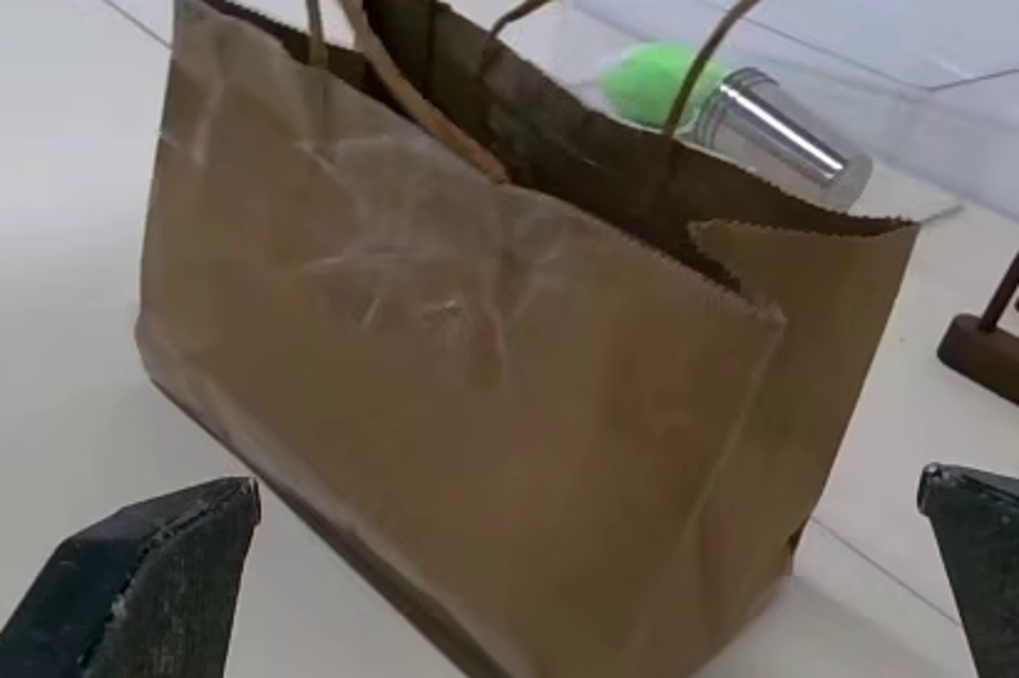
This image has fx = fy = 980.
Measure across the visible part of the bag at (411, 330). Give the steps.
True size ≈ 20.9 cm
Edges: (150, 206), (805, 518)
Size in the image = √((805 − 150)² + (518 − 206)²) = 726 px
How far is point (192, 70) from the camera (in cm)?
26.6
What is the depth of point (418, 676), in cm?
25.8
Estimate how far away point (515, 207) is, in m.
0.211
